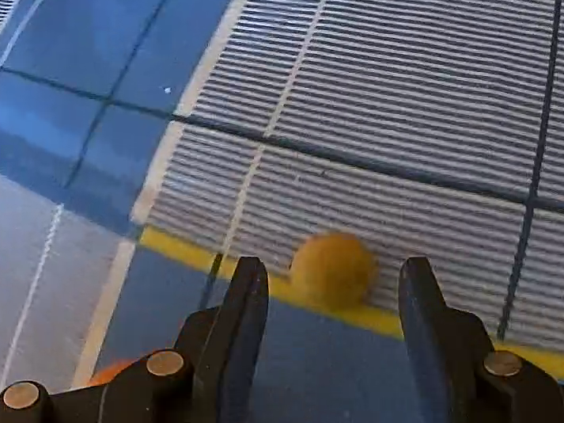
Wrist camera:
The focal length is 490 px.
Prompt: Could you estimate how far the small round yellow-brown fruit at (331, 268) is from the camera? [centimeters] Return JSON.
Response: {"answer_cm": 13.3}

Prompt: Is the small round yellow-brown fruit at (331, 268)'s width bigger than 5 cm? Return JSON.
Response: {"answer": false}

